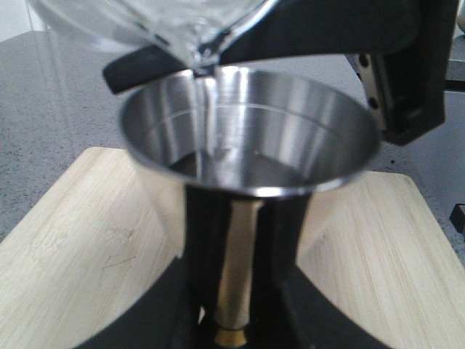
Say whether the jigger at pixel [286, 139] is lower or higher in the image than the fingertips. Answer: Higher.
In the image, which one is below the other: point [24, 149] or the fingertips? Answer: The fingertips.
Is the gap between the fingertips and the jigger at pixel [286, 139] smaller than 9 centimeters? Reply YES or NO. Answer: YES.
